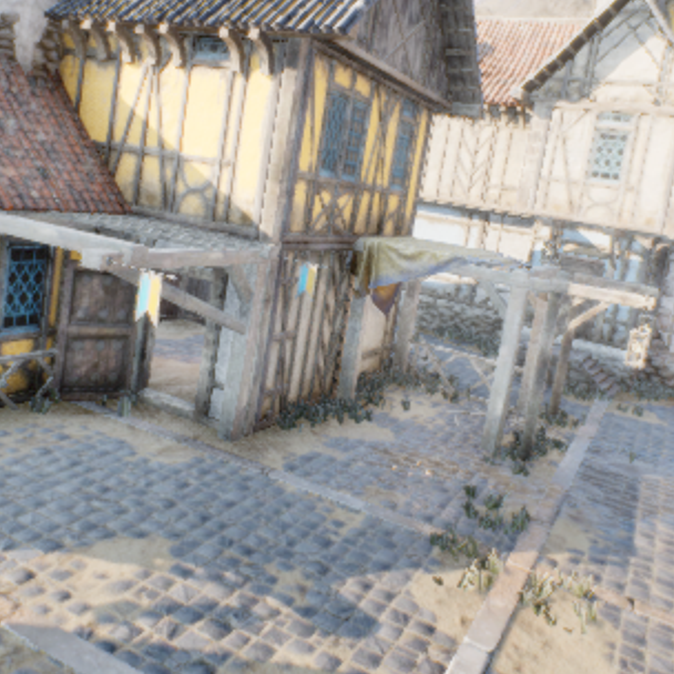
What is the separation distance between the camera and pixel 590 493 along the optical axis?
10.9 meters

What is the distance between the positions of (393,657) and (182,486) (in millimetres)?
3560

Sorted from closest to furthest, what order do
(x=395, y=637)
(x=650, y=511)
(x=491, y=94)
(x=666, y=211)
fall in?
(x=395, y=637), (x=650, y=511), (x=666, y=211), (x=491, y=94)

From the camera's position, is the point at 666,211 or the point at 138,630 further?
the point at 666,211

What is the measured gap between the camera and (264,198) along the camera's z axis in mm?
10087

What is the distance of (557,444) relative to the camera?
12.6 metres

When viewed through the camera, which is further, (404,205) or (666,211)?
(666,211)

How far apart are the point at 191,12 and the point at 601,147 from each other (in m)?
11.9

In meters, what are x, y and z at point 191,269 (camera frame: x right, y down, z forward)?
(-2.24, -1.08, 10.84)

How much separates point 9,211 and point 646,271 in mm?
14729

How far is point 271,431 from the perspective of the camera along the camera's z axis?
1126 cm

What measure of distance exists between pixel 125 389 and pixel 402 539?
536 centimetres

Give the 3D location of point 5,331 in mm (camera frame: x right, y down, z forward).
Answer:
(-4745, -121, 10142)

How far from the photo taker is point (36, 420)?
10148 mm

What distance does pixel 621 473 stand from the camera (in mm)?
12030

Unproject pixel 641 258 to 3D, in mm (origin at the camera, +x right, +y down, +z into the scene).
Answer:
(7655, -2049, 17787)

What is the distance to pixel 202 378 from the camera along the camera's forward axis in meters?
10.9

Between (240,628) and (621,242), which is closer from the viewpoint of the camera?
(240,628)

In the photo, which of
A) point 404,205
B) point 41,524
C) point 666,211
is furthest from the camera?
point 666,211

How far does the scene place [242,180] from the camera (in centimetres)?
1025

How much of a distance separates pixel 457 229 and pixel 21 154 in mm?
14510

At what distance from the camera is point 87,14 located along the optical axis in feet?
34.3

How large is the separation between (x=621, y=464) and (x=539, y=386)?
2303 millimetres
